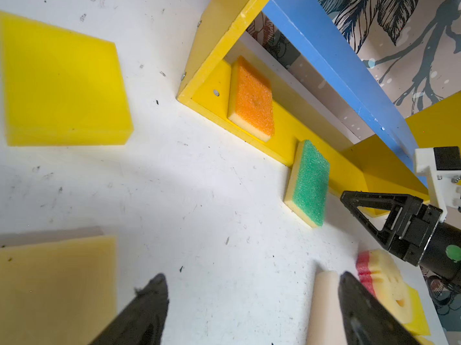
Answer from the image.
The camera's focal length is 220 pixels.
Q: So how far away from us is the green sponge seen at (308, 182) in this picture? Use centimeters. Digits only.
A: 33.5
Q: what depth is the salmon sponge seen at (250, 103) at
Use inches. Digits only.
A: 11.9
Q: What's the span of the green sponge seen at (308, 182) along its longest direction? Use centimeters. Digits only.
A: 12.5
